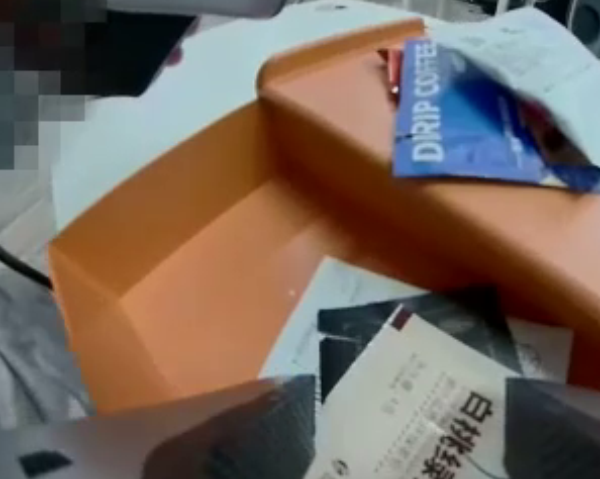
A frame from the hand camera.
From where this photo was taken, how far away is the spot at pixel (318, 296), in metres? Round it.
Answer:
0.14 m, roughly.
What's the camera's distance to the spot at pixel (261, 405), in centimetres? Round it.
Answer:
That's 8 cm.
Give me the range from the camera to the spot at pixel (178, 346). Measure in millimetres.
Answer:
About 148 mm from the camera.
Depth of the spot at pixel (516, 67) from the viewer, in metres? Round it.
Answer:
It's 0.08 m away.
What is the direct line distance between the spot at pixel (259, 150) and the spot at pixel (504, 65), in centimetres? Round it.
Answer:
It's about 13 cm.
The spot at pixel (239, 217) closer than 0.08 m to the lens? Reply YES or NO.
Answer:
NO
